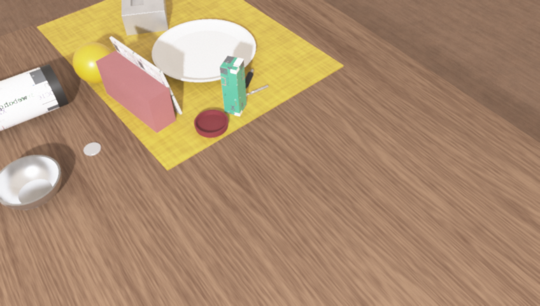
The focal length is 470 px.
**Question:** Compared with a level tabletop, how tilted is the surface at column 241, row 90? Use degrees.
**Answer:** 90

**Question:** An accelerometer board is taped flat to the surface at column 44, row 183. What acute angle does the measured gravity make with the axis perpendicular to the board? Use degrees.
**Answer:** 1

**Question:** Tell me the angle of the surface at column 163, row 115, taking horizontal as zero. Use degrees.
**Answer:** 90

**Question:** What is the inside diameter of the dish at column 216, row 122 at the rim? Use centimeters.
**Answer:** 4.7

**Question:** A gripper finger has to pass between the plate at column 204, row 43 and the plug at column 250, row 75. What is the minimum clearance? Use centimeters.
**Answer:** 1.0

